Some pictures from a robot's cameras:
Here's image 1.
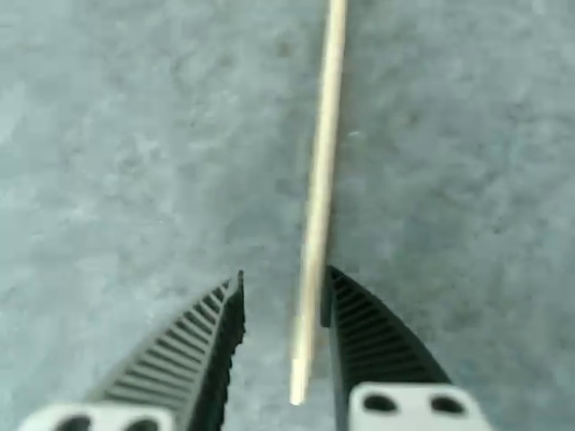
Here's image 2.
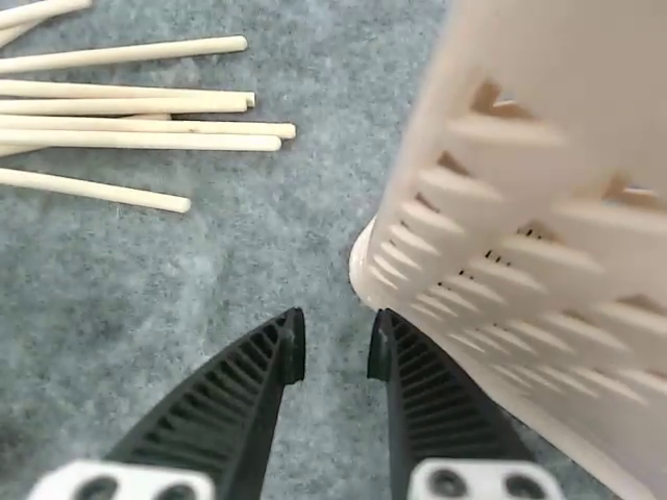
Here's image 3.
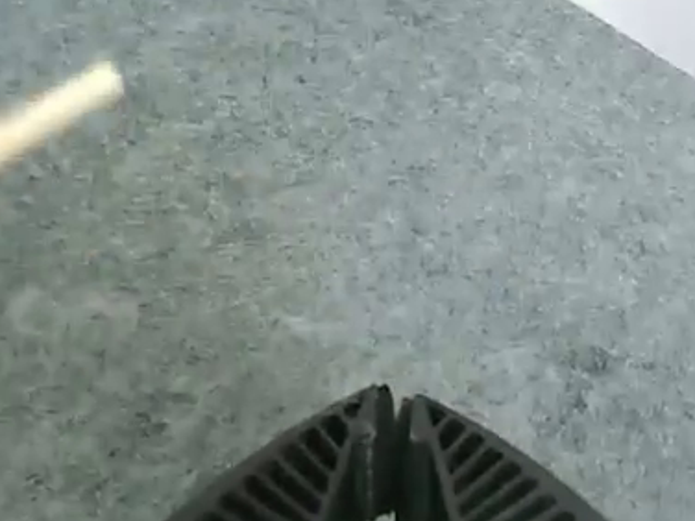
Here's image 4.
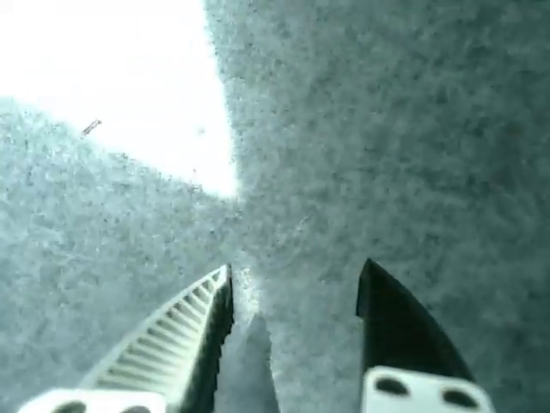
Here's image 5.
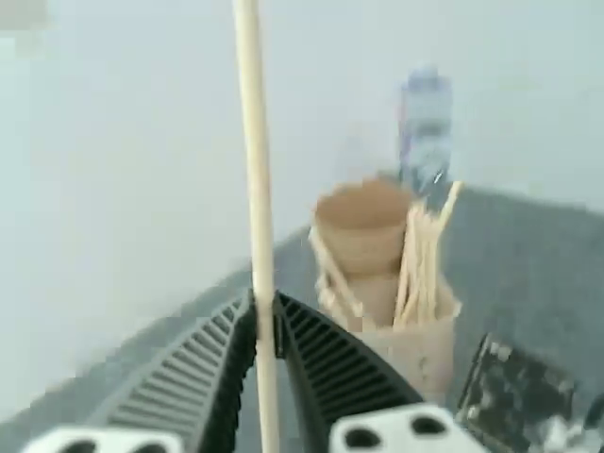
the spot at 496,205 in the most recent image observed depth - 577 mm.
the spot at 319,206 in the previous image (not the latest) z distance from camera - 134 mm.
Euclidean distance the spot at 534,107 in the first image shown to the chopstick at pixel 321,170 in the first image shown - 59 mm.
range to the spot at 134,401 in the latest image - 82 mm.
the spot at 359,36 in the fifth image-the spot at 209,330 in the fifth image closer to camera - The spot at 209,330 in the fifth image.
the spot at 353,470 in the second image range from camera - 159 mm.
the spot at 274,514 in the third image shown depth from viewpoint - 99 mm.
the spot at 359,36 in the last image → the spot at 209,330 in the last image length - 584 mm.
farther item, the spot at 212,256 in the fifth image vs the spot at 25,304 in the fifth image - The spot at 212,256 in the fifth image.
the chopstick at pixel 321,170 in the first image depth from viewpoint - 120 mm.
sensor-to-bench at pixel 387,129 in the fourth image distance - 132 mm.
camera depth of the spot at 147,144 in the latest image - 468 mm.
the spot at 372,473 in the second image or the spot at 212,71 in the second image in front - The spot at 372,473 in the second image.
